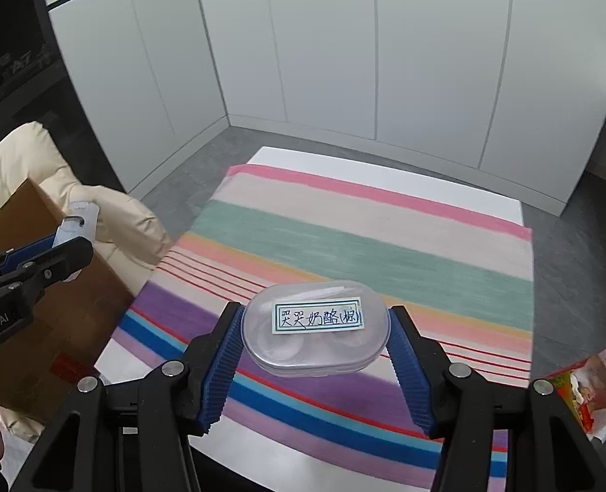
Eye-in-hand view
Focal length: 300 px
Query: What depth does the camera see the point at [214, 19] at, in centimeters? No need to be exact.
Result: Depth: 114 cm.
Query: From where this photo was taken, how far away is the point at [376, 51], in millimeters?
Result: Depth: 942 mm.
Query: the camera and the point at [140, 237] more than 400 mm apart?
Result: yes
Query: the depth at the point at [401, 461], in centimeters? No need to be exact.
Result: About 25 cm.
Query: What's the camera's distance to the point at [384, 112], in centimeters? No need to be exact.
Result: 113 cm.
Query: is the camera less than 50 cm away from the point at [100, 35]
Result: no
